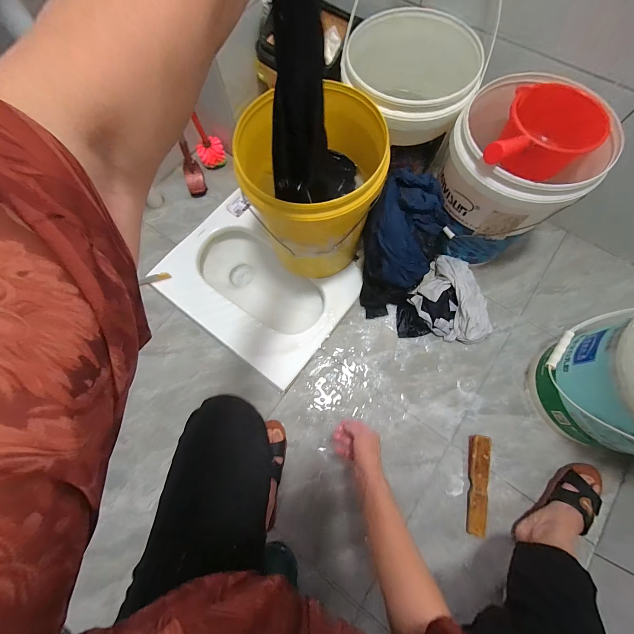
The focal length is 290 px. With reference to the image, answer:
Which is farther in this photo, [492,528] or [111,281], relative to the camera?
[492,528]

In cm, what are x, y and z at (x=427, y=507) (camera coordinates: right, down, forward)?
(25.6, 44.4, 66.6)

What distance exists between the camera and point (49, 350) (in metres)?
0.100

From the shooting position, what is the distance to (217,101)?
34.14 inches

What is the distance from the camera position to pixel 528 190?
0.525m

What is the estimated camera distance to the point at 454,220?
0.688 meters

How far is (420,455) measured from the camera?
2.290 ft

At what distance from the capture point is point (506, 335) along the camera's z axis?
0.772 m

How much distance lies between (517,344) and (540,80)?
58.8 cm

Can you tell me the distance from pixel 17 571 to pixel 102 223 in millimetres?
126

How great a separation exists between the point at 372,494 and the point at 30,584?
1.410 feet

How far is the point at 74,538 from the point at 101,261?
11.2 centimetres

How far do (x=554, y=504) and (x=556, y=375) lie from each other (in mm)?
280

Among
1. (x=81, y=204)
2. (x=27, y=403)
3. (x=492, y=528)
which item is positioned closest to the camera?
(x=27, y=403)

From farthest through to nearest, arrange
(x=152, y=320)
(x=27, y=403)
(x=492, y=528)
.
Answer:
(x=152, y=320)
(x=492, y=528)
(x=27, y=403)

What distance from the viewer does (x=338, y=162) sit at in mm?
726

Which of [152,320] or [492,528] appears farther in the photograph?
[152,320]

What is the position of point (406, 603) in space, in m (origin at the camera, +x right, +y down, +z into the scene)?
(0.108, 0.345, 0.345)

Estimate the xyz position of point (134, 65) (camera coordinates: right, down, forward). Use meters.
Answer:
(-0.084, -0.116, 0.132)

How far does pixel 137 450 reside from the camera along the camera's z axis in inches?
27.96

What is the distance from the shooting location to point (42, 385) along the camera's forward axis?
0.096 meters

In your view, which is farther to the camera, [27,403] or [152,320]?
[152,320]

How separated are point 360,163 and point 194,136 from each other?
1.820ft
